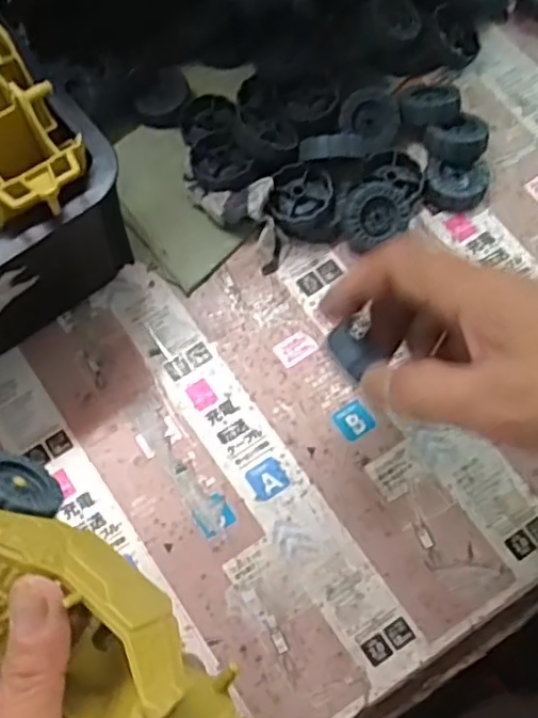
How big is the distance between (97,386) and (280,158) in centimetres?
17.3

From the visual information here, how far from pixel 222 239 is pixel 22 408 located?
15.8 centimetres

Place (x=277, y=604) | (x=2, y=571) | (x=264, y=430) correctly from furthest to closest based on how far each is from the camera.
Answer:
(x=264, y=430) → (x=277, y=604) → (x=2, y=571)

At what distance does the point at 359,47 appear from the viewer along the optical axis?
0.48 metres

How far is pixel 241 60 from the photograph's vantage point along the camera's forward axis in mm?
479

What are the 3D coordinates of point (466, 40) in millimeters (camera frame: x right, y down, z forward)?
(126, -203, 481)

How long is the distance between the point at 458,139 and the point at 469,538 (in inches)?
9.30

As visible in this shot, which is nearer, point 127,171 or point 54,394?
point 54,394

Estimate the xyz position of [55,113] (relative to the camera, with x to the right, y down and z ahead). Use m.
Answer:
(-0.103, -0.117, 0.346)

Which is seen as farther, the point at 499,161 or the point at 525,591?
the point at 499,161

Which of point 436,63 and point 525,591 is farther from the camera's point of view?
point 436,63

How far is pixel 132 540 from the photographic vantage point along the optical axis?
0.37 meters

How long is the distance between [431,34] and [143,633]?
406 mm

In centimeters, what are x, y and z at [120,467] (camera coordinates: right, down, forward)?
(-8.4, 6.2, 38.3)

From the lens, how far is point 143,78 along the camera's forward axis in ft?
1.52

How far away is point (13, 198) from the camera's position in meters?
0.30

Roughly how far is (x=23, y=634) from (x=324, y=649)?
0.17 meters

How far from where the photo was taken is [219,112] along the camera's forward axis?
46.2 cm

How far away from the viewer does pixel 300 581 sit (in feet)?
1.18

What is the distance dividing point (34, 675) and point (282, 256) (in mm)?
285

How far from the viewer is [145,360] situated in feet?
1.34

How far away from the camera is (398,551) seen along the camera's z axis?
36.7 centimetres

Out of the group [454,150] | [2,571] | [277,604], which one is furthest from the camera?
[454,150]
